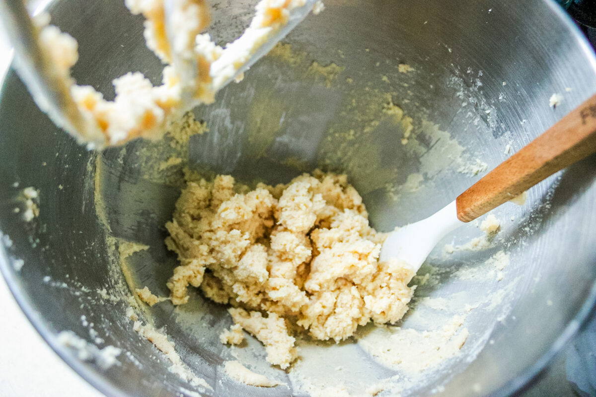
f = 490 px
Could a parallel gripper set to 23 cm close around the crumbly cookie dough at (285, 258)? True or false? True.
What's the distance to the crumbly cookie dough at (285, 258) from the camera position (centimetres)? 25.5
